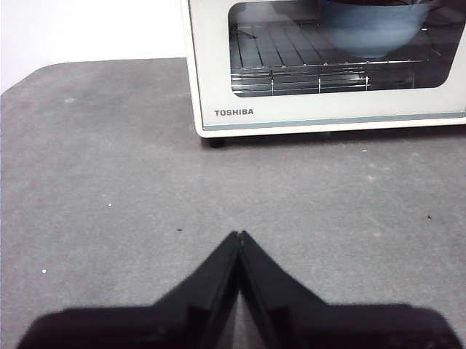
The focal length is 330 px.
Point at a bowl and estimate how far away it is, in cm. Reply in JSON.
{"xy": [362, 30], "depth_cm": 31.3}
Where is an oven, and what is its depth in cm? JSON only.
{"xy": [382, 73], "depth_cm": 33.7}
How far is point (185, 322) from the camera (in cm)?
5.4
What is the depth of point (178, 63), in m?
0.67
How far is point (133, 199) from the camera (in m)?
0.32
